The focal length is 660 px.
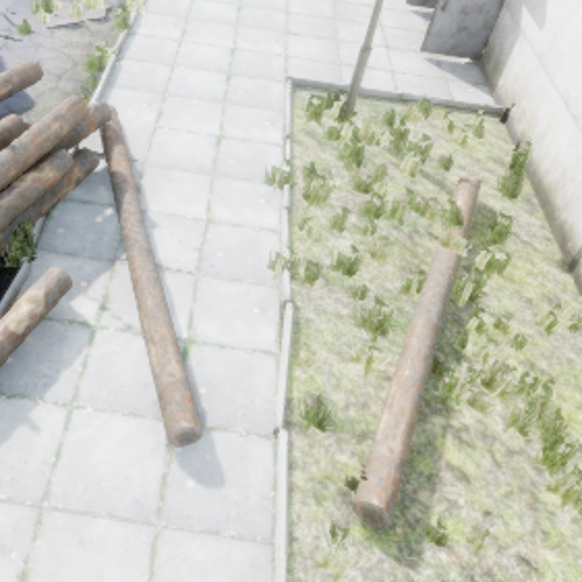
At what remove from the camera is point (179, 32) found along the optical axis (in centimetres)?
1209

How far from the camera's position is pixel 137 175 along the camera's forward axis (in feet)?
29.3

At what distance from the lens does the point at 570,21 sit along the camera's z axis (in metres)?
9.91

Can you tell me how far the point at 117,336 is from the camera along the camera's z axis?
7036 mm

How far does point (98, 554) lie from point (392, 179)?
6628 mm

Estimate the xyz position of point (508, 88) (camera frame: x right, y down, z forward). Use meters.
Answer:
(3.68, -3.58, 11.75)

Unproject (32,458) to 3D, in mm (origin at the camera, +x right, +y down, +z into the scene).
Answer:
(-2368, 1492, 5943)

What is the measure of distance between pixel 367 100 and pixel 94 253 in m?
6.00

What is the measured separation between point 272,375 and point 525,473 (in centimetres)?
257

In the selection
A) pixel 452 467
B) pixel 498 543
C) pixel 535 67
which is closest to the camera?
pixel 498 543

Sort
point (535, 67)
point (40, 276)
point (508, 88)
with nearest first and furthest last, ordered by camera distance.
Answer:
1. point (40, 276)
2. point (535, 67)
3. point (508, 88)

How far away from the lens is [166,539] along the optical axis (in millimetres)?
5773

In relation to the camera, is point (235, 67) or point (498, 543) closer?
point (498, 543)

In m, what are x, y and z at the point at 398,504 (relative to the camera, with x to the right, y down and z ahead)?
(0.92, 1.88, 6.49)

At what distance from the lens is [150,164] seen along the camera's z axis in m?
9.14

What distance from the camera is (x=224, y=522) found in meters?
5.99

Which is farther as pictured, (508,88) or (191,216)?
(508,88)

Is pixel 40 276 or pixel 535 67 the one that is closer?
pixel 40 276

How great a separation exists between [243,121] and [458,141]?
3525 mm

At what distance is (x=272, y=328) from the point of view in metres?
7.58

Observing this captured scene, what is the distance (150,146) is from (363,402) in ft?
16.0

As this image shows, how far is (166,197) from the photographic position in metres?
8.73

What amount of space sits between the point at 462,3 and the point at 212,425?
9640 millimetres
